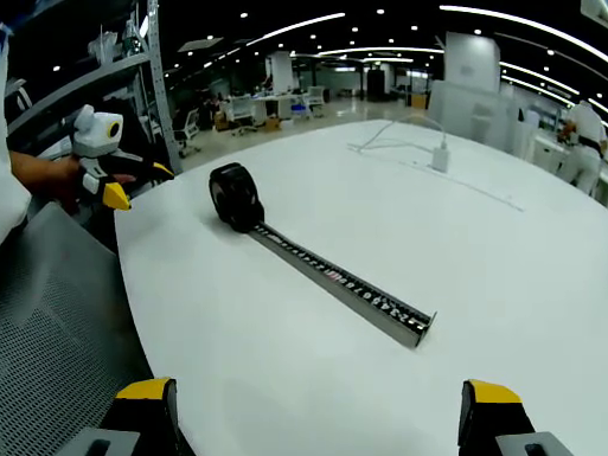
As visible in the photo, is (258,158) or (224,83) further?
(224,83)

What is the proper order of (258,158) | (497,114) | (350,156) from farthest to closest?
(497,114) → (258,158) → (350,156)

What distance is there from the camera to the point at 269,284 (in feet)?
0.77

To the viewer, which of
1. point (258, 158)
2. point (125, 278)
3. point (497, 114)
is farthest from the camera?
point (497, 114)

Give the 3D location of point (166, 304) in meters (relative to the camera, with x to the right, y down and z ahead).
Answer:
(-0.144, 0.075, 0.224)

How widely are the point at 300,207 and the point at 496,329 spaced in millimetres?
282

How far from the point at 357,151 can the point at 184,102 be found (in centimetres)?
548.4

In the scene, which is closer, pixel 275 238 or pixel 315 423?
pixel 315 423

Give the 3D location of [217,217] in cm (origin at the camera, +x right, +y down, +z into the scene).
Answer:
(-13.3, -1.8, 37.2)

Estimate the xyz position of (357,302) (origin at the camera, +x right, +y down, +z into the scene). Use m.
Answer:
(0.046, 0.064, 0.207)

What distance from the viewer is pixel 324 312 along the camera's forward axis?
20.3cm

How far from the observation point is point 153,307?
0.22 metres

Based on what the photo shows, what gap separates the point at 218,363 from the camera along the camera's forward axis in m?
0.17

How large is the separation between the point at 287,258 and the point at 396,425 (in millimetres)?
190

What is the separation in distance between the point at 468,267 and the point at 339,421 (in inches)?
7.92

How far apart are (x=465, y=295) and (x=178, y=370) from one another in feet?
0.87

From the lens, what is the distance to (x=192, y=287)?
242mm

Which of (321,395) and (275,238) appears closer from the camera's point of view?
(321,395)

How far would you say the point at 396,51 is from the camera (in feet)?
14.24

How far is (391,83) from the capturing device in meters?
4.75

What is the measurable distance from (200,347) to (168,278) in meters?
0.11

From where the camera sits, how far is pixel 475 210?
313 millimetres

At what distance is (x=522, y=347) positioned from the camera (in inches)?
5.35
